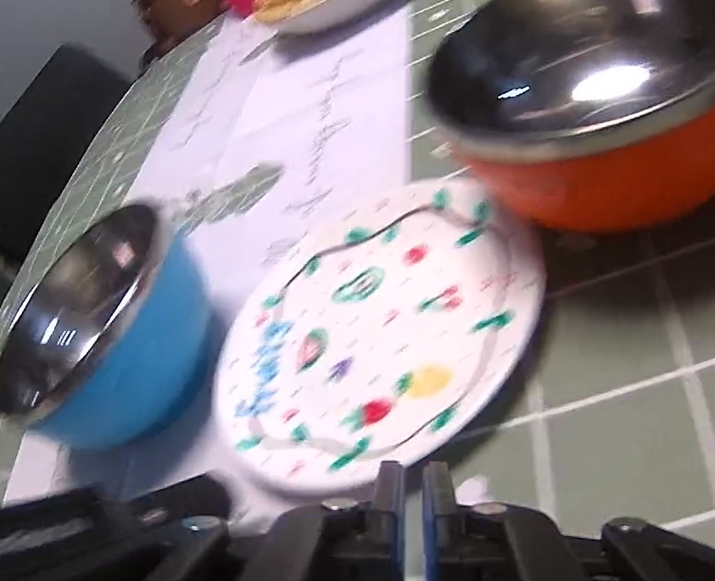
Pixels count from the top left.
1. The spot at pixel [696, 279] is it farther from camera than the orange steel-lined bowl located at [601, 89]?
no
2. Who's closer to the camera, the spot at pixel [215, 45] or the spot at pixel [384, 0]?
the spot at pixel [384, 0]
